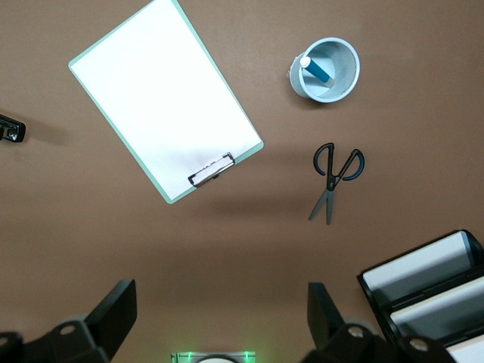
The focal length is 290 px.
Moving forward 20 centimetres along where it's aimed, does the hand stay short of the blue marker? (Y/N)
Y
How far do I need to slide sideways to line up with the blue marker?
Right by 10.1 centimetres
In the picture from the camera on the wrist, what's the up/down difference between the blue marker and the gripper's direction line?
Up by 19.9 centimetres
